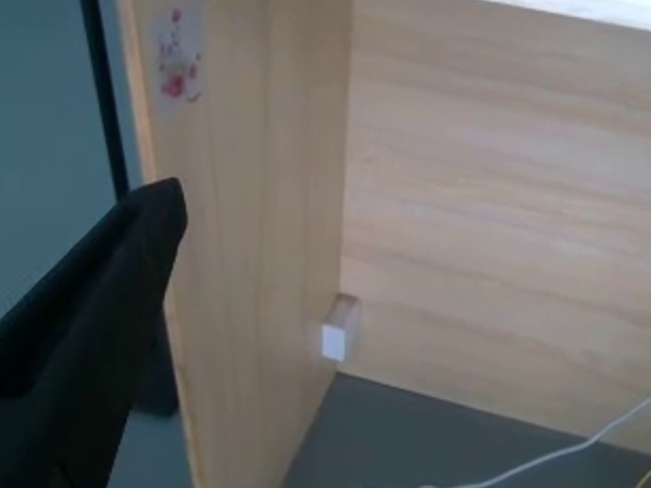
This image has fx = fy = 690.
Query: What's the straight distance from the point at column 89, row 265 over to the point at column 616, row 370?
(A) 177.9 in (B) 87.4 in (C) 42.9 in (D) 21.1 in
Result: (C)
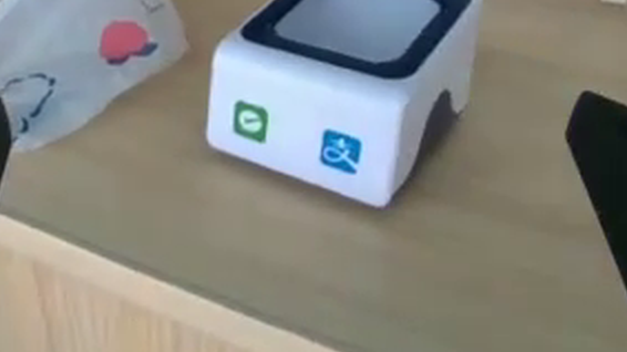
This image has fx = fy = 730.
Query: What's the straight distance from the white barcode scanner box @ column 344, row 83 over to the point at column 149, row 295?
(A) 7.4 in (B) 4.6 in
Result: (B)
